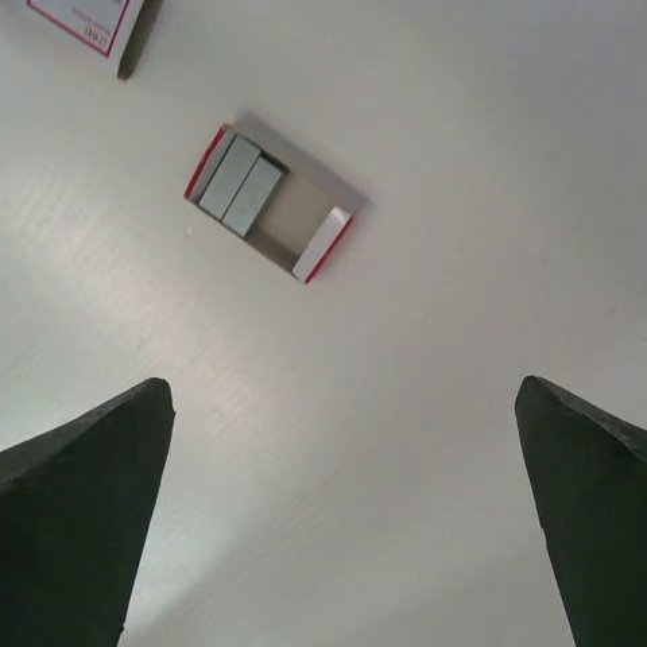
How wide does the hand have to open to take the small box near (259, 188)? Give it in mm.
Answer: 45 mm.
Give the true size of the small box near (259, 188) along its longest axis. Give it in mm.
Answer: 69 mm.
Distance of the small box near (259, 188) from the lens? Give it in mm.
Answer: 247 mm.
